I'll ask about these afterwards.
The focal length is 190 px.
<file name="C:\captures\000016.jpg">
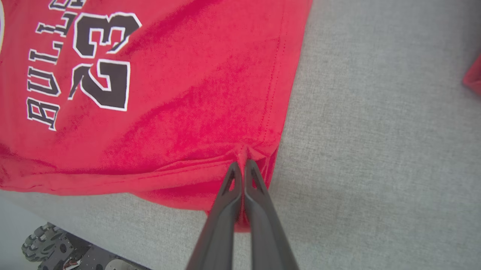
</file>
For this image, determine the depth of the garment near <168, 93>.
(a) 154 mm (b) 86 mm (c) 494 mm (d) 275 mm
(a)
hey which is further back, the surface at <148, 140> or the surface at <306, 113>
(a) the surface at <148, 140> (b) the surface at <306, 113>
(a)
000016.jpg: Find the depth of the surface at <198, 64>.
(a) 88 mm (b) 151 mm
(b)
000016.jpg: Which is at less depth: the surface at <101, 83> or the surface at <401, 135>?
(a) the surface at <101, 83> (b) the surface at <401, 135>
(b)
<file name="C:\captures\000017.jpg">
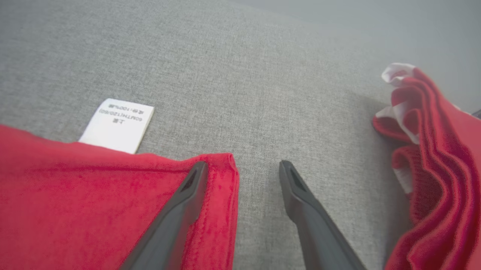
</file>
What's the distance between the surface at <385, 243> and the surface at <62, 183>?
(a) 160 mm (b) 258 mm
(a)
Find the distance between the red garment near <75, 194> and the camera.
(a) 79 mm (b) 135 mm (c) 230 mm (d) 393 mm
(a)
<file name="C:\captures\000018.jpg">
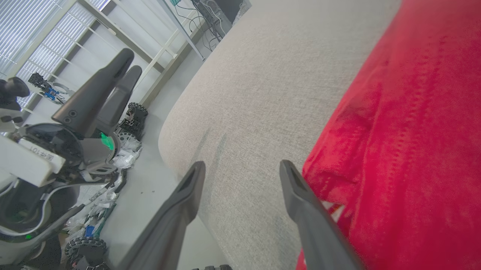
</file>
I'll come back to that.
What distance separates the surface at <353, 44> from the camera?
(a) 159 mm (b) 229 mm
(a)
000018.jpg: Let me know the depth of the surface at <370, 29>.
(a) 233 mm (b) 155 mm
(b)
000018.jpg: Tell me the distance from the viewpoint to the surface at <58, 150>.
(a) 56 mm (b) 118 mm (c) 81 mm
(b)
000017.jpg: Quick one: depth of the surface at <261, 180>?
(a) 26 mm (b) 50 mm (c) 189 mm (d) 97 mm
(d)
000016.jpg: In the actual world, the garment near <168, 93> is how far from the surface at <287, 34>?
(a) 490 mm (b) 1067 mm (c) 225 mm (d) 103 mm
(d)
